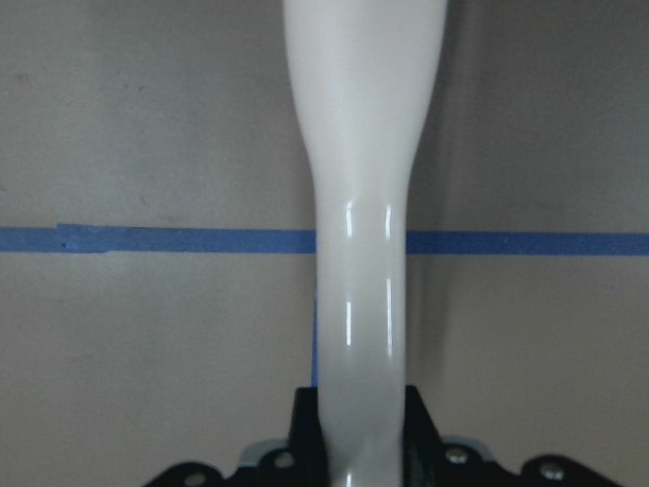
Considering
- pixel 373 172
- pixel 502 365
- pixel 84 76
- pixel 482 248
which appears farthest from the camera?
pixel 502 365

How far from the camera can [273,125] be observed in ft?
0.571

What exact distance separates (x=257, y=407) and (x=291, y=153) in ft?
0.372

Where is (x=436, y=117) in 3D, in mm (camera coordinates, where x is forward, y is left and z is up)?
(177, -40, 46)

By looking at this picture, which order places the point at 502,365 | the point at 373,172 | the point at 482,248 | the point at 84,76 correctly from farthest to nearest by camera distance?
the point at 502,365, the point at 482,248, the point at 84,76, the point at 373,172

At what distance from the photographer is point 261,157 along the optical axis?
7.00 inches

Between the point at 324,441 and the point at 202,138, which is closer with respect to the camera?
the point at 324,441

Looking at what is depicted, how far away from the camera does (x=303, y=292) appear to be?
0.650 ft

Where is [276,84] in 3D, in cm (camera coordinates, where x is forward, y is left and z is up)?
(16.9, 1.7, 5.5)

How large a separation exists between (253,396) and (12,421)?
0.103 meters

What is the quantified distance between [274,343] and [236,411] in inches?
1.49

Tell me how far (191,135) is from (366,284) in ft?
0.301

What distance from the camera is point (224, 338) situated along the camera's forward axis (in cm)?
20.3

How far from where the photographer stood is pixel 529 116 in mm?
180

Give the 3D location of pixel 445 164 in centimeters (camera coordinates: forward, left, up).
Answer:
(18.4, -4.5, 3.0)

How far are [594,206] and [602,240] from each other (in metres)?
0.016

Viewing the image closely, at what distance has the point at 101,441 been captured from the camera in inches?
8.55

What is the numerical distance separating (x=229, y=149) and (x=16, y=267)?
0.094 metres

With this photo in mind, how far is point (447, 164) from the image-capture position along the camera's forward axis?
0.184 meters

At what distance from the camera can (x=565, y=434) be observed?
235mm

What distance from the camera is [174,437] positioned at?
219mm

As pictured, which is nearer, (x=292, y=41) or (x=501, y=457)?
(x=292, y=41)

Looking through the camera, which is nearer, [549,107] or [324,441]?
[324,441]
